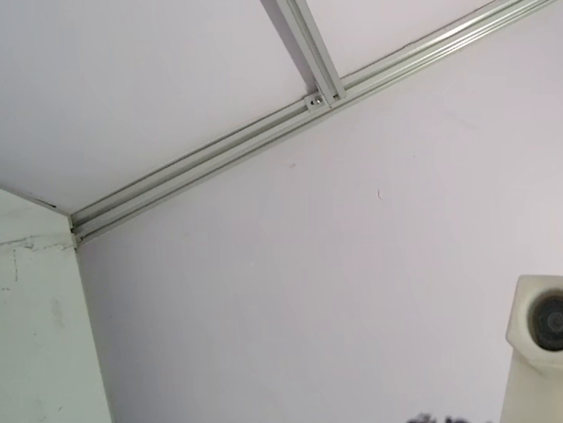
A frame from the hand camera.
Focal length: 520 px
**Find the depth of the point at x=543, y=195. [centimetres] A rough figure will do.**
Around 67 cm.

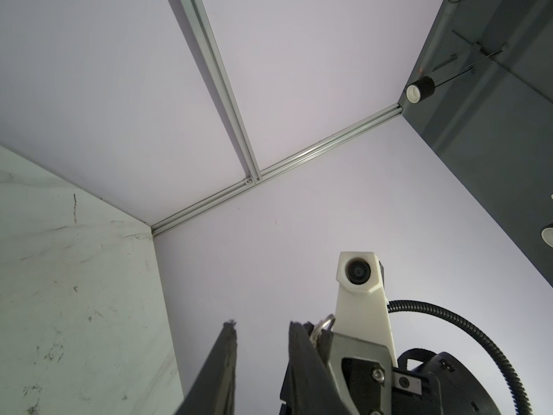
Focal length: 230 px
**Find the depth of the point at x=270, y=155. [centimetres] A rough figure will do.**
Around 75 cm.

